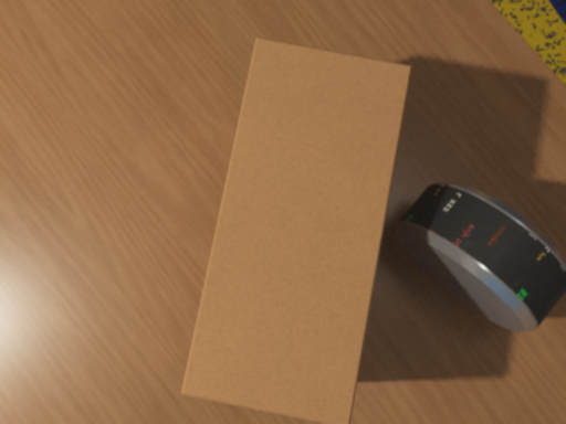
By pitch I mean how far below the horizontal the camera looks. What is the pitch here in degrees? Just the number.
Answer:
83
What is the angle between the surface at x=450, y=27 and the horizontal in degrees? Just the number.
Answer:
0
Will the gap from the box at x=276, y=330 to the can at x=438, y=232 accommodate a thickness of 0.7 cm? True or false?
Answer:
true
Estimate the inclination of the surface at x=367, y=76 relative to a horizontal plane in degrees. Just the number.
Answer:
0
